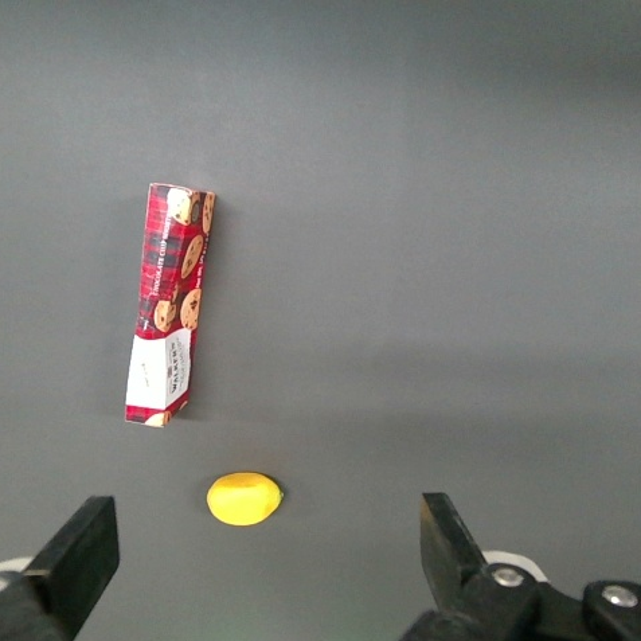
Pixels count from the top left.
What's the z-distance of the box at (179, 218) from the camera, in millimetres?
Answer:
465 mm
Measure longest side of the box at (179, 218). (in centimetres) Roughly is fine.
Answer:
23 cm
